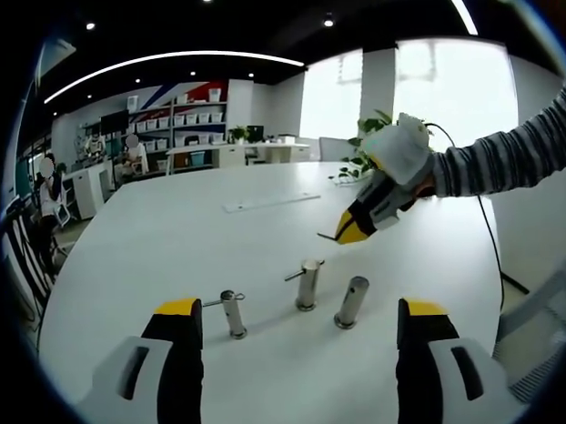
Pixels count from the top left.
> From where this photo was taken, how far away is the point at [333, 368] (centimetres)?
13.4 centimetres
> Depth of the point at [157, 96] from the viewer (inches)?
153.4 inches
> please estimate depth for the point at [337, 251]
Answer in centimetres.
32.5 centimetres
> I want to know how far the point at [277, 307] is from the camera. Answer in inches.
8.2 inches
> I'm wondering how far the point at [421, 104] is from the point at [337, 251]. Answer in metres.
2.831 metres
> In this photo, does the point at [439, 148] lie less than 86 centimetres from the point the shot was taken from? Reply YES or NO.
NO
